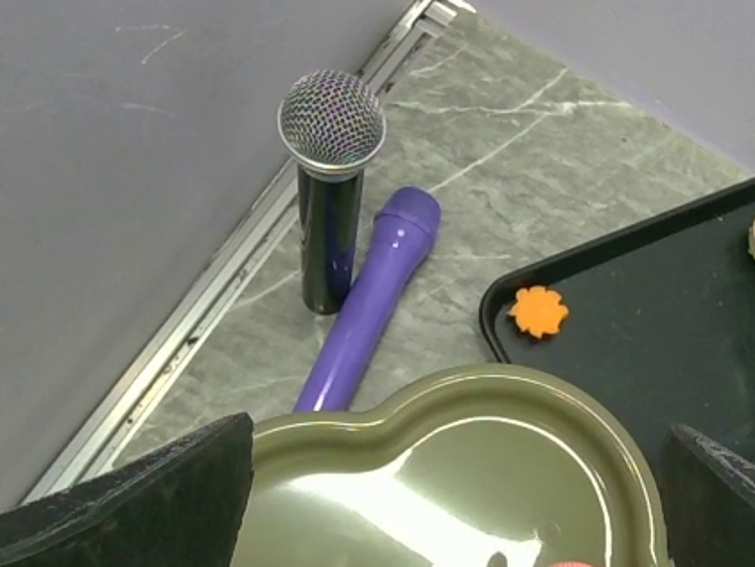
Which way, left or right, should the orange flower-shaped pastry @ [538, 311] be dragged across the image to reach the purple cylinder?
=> Left
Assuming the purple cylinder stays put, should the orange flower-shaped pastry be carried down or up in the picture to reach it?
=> Up
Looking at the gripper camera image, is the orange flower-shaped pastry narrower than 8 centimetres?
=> Yes
